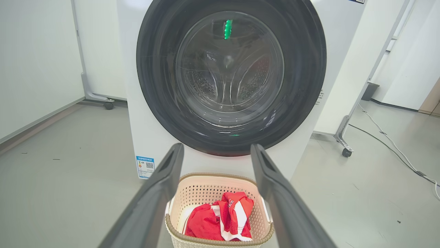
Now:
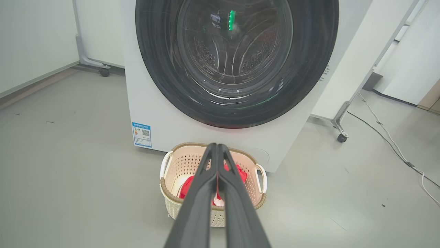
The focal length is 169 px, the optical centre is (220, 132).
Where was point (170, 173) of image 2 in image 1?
[175, 206]
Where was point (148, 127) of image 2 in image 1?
[152, 160]
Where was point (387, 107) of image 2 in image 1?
[388, 115]
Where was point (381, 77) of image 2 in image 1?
[377, 86]
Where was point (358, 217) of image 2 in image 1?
[374, 237]
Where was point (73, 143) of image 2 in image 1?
[78, 180]
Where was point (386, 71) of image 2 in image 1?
[382, 80]
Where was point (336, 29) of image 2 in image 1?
[324, 58]
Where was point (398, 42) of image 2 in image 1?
[389, 52]
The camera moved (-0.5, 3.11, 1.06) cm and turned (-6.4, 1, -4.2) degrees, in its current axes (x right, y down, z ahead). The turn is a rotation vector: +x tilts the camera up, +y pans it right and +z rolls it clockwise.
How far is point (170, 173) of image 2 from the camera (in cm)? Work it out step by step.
Same point in image 1: (175, 206)
Lens distortion: small
With the camera's turn undone = (175, 206) rotated by (6.4, -1, 4.2) degrees = (169, 181)
Parallax in y = 181 - 173 = 8 px, too small to triangulate
Depth by eye ~ 51.8 cm
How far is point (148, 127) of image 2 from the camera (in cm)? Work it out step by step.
Same point in image 1: (152, 160)
Lens distortion: small
With the camera's turn undone = (152, 160) rotated by (6.4, -1, 4.2) degrees = (148, 136)
Parallax in y = 136 - 127 = 9 px, too small to triangulate
Depth by eye ~ 61.7 cm
